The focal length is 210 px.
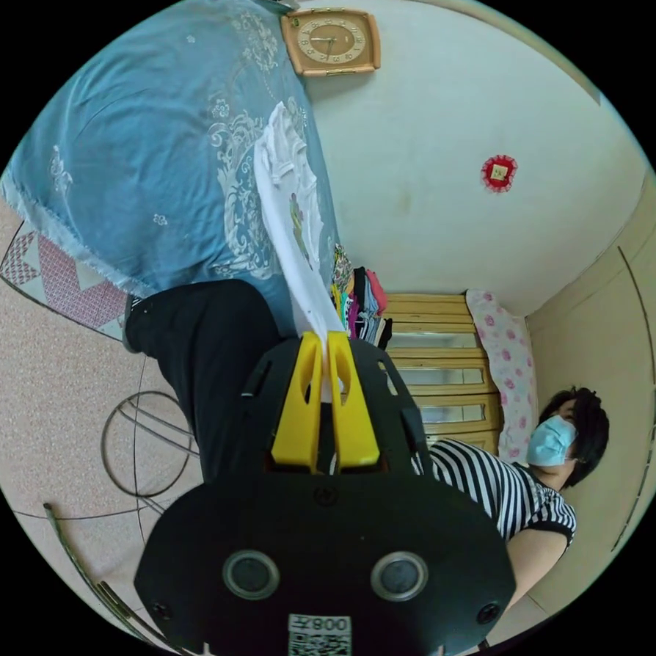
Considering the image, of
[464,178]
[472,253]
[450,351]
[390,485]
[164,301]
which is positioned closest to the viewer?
[390,485]

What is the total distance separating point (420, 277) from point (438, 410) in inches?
61.87

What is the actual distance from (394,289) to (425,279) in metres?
0.436

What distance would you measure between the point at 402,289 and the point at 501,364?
1.612m

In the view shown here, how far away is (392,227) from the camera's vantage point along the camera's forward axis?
1.658m

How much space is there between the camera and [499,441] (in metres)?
1.624

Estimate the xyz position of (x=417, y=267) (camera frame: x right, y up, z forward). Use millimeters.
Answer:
(999, 687, 2139)

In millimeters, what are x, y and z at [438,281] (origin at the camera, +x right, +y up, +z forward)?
(1371, 591, 2318)

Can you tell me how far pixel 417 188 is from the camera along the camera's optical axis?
1260 millimetres

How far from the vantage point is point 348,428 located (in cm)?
6.8

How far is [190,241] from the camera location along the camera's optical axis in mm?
303

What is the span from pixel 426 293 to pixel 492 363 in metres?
1.251

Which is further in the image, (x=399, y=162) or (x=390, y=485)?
(x=399, y=162)

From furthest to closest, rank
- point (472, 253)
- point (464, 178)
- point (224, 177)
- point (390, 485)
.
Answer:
point (472, 253) → point (464, 178) → point (224, 177) → point (390, 485)

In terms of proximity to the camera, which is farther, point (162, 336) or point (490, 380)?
point (490, 380)

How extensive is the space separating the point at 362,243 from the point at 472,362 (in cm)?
192.3

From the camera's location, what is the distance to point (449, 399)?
2046mm

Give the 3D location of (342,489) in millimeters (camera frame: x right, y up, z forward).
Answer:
(4, -44, 46)

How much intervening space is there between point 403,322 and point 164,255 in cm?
246.9

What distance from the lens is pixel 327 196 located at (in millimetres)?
1249

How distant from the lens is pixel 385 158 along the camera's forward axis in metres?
1.079

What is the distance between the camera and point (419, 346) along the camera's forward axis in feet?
7.732
